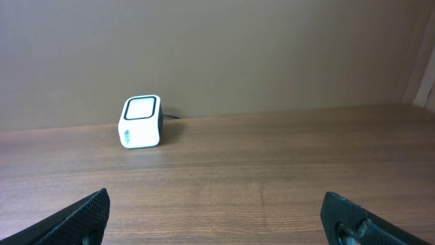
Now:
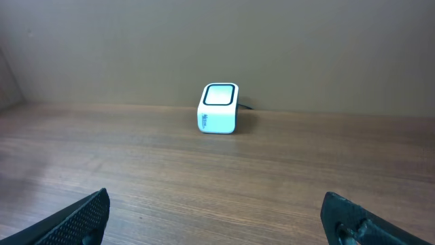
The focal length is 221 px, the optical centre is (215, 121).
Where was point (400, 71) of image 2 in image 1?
[298, 71]
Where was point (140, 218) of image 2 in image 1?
out of view
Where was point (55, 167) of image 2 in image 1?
out of view
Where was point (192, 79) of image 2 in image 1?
[112, 95]
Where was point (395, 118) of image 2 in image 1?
[300, 112]
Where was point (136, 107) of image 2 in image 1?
[52, 130]
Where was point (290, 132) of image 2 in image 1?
[214, 136]
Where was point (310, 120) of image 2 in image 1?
[232, 122]
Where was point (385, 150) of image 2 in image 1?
[292, 141]
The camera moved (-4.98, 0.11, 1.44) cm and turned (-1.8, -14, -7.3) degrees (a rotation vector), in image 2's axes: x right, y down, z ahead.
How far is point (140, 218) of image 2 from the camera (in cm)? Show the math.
Match in image 1: out of view, so can't triangulate
Estimated depth ≈ 31.7 cm
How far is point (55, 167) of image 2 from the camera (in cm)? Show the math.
Match in image 1: out of view, so can't triangulate
Estimated depth ≈ 45.0 cm
